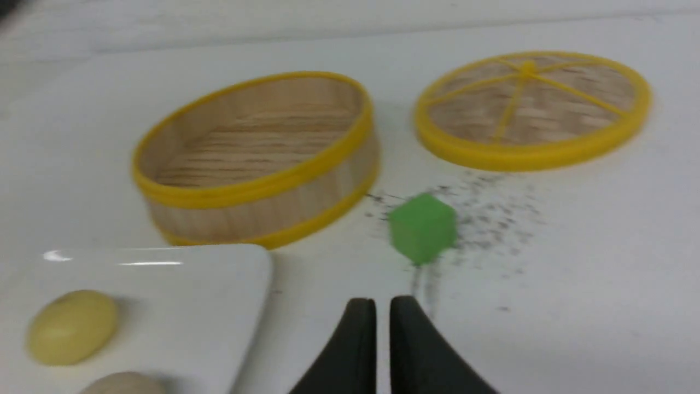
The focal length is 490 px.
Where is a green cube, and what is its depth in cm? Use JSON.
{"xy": [424, 218], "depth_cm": 34.8}
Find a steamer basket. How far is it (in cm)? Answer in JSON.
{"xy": [256, 163], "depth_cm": 47.4}
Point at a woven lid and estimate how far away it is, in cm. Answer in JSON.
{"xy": [533, 110], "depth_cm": 44.6}
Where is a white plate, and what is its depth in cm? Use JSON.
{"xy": [190, 291], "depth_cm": 37.8}
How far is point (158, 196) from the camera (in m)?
0.394
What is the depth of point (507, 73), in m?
0.497
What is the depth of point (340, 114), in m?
0.523
